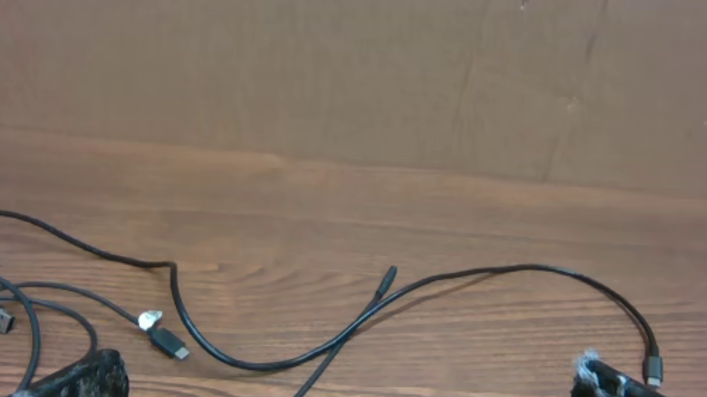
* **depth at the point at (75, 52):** 555 millimeters.
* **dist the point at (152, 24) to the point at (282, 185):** 242 millimeters.
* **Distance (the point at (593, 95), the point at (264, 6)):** 428 millimeters.
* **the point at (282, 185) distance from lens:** 541 millimeters.
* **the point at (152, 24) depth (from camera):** 543 millimeters.
